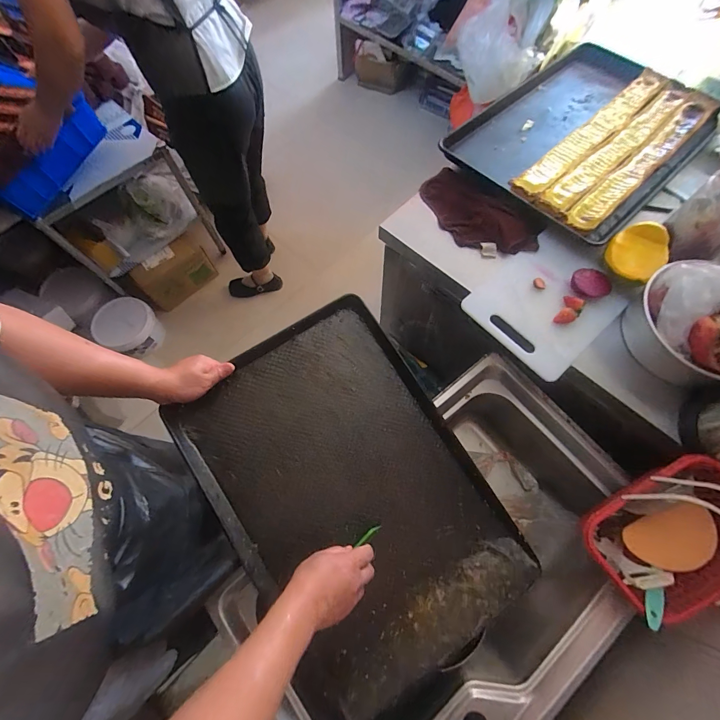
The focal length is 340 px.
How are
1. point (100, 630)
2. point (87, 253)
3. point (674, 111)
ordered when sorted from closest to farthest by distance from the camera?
point (100, 630) → point (674, 111) → point (87, 253)

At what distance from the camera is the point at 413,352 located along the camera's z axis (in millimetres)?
1029

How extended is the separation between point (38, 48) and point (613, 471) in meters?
1.421

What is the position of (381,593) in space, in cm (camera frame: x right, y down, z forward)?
(3.7, 39.2, 57.7)

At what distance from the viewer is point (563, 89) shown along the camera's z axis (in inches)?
33.91

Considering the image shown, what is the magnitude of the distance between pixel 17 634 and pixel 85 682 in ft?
0.292

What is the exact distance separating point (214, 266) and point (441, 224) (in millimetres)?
1229

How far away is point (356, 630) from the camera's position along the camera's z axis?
0.554 meters

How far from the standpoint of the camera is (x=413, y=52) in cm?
184.7

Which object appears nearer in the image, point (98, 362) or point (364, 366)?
point (98, 362)

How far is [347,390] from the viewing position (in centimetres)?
64.2

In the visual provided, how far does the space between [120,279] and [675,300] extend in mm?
1703

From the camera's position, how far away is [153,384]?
20.17 inches

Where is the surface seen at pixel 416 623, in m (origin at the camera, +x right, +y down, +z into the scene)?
(0.092, 0.430, 0.561)

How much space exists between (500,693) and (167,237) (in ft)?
5.396

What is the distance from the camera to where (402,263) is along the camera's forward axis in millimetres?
763

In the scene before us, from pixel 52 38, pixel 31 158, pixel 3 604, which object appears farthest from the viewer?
pixel 31 158

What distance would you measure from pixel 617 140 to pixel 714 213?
305 mm

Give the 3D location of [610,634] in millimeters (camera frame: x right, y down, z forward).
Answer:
(387, 423, 531)

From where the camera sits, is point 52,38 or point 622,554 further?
point 52,38

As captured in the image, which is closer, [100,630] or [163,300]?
[100,630]

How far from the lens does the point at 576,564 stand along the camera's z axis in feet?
2.235

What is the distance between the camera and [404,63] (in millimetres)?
1911
